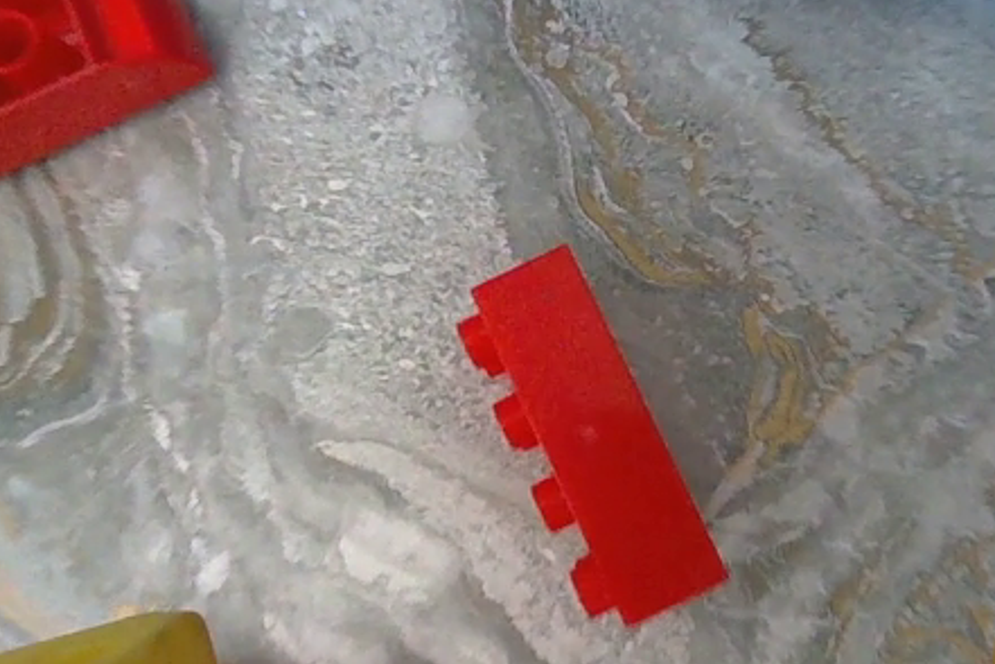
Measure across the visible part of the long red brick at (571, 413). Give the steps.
Physical size ≈ 6.4 cm
Edge pixels: (503, 272), (666, 610)
Apparent size = √((666 - 503)² + (610 - 272)²) = 375 px
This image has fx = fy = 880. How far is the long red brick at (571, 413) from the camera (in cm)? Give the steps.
Distance = focal length · physical size / apparent size = 880 · 6.4 / 375 = 15.0 cm
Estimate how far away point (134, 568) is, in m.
0.178
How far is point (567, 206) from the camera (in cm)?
18.8
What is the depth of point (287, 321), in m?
0.185
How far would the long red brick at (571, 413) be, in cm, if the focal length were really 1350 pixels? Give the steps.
Distance = focal length · physical size / apparent size = 1350 · 6.4 / 375 = 23.0 cm
